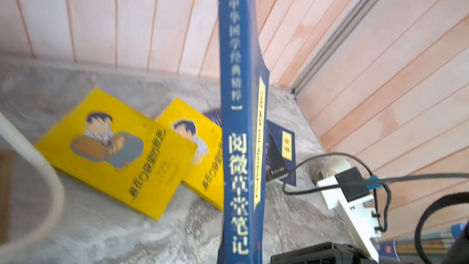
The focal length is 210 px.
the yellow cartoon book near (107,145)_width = 143 mm
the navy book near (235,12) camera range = 55 mm
